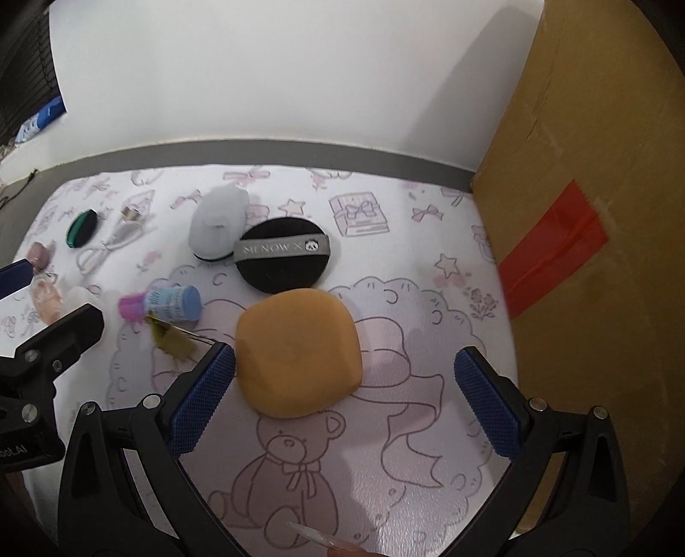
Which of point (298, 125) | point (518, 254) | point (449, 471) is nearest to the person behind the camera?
point (449, 471)

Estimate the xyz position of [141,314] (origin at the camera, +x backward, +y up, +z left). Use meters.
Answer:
(-0.115, -0.024, 0.113)

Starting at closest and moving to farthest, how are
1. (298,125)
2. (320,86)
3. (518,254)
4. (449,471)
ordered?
(449,471) < (518,254) < (320,86) < (298,125)

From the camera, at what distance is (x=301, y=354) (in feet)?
0.372

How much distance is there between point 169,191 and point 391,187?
0.191 meters

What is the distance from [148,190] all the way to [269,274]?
16.3 cm

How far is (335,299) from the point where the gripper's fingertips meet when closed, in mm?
23

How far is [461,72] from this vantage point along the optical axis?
15.9cm

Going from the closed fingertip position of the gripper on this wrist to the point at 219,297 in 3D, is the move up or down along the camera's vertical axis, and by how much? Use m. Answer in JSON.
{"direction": "up", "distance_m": 0.021}

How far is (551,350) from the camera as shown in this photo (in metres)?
0.106

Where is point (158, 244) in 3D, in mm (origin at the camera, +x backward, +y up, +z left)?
(-156, 19, 133)

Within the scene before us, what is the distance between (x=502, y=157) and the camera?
166mm

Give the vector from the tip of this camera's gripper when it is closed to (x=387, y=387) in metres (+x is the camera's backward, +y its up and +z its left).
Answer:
(0.003, -0.024, -0.022)

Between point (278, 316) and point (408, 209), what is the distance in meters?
0.129

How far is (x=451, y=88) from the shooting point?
0.174m

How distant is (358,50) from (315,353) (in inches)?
8.61

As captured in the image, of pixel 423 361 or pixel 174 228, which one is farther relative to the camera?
pixel 174 228

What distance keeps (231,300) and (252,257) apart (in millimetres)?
28

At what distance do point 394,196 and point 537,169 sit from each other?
0.113m

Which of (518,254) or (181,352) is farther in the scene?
(518,254)

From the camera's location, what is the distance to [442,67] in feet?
0.522

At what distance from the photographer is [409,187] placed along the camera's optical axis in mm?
211

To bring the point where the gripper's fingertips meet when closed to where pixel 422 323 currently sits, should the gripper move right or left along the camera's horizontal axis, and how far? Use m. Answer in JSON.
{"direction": "right", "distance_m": 0.045}

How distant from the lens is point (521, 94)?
0.128 meters

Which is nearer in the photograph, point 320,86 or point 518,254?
point 518,254

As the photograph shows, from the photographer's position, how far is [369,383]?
4.98 inches

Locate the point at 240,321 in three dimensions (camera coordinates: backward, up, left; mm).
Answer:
(-125, -26, 52)
